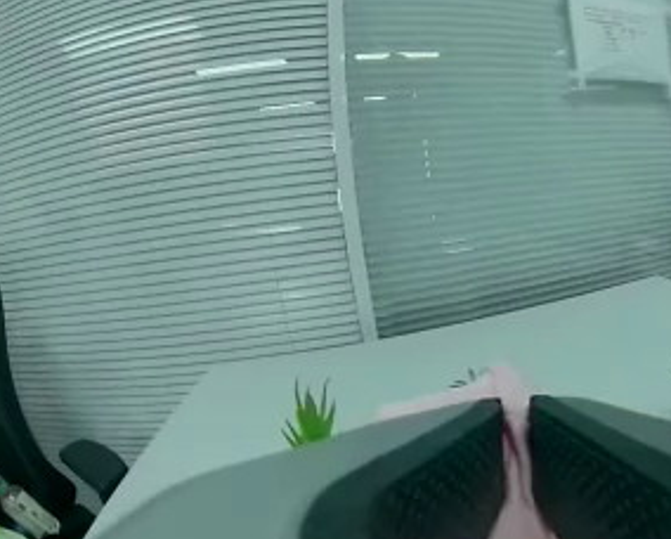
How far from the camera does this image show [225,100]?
715mm

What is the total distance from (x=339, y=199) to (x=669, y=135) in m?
0.863

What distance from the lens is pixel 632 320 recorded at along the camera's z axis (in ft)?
1.554

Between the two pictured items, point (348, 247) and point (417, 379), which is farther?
point (348, 247)

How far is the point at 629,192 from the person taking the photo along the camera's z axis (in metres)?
0.648

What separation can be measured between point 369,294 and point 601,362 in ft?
1.527

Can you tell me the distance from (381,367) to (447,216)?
336 mm

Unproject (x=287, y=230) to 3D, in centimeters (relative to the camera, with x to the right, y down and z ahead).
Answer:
(-9.7, -7.6, 75.6)

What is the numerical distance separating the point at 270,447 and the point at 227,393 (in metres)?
0.197

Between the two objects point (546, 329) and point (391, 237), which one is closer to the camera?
point (546, 329)

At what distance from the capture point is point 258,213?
0.755 metres

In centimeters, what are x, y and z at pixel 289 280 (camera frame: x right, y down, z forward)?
(-9.3, 2.2, 77.7)

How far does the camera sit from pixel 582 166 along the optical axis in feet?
2.139

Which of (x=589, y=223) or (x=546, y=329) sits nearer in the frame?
(x=546, y=329)

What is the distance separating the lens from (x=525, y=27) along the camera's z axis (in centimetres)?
60.1

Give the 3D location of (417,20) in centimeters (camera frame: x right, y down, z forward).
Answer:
(12.6, -51.4, 63.6)

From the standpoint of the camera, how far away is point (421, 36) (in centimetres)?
64.2

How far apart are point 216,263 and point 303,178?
0.249m

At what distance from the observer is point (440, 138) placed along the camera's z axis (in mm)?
683

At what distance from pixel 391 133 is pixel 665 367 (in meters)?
0.644

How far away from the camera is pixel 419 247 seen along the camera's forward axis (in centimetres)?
73.8
